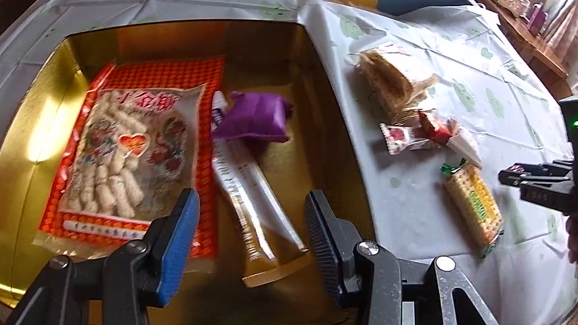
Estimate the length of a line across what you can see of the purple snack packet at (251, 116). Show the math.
True size ~ 4.8 cm
Endpoints: (224, 115), (286, 118)
Size in the image = sqrt((286 - 224)**2 + (118 - 115)**2) = 62 px
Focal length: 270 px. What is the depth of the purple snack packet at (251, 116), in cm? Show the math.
Depth = focal length * true size / size in the image = 270 * 4.8 / 62 = 20.9 cm
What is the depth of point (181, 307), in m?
0.15
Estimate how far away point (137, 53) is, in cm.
27.6
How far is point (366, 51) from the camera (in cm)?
28.0
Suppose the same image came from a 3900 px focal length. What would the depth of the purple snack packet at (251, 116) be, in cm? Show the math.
Depth = focal length * true size / size in the image = 3900 * 4.8 / 62 = 301.9 cm
